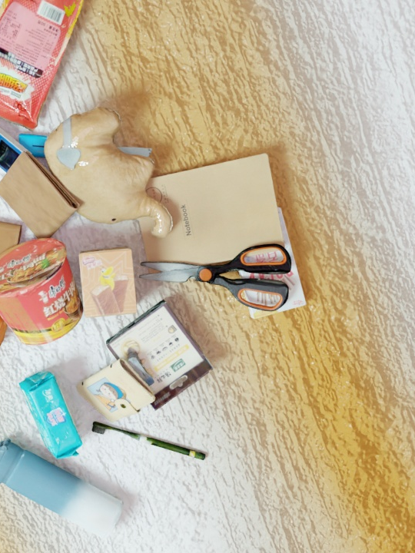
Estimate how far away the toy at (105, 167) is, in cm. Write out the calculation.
Edges: (83, 112), (162, 237)
Actual span across the view ≈ 21.8 cm
Span in pixels = √((162 - 83)² + (237 - 112)²) = 148 px
Focal length ≈ 710 px
Depth = focal length · actual span / span in pixels = 710 · 21.8 / 148 = 104.6 cm
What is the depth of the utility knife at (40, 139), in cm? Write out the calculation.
Edges: (19, 142), (151, 153)
Actual span across the view ≈ 20.1 cm
Span in pixels = √((151 - 19)² + (153 - 142)²) = 132 px
Depth = focal length · actual span / span in pixels = 710 · 20.1 / 132 = 108.1 cm
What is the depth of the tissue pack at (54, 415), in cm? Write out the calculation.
Edges: (34, 373), (69, 457)
Actual span across the view ≈ 13.6 cm
Span in pixels = √((69 - 34)² + (457 - 373)²) = 91 px
Depth = focal length · actual span / span in pixels = 710 · 13.6 / 91 = 106.1 cm
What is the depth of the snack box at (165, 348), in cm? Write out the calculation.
Edges: (135, 318), (187, 388)
Actual span across the view ≈ 13.2 cm
Span in pixels = √((187 - 135)² + (388 - 318)²) = 87 px
Depth = focal length · actual span / span in pixels = 710 · 13.2 / 87 = 107.7 cm
